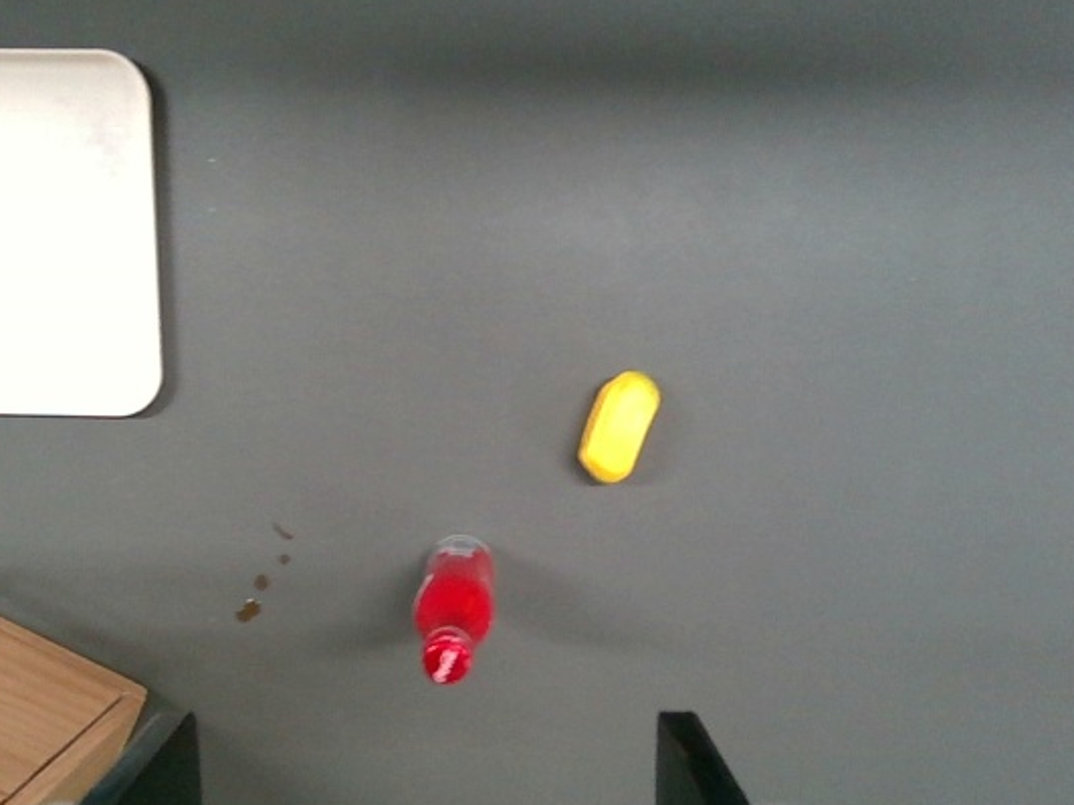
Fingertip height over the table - 46.1 cm
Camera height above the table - 60.5 cm
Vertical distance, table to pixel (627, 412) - 4.5 cm
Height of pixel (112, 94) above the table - 0.0 cm
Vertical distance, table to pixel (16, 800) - 17.2 cm
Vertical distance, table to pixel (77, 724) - 8.7 cm
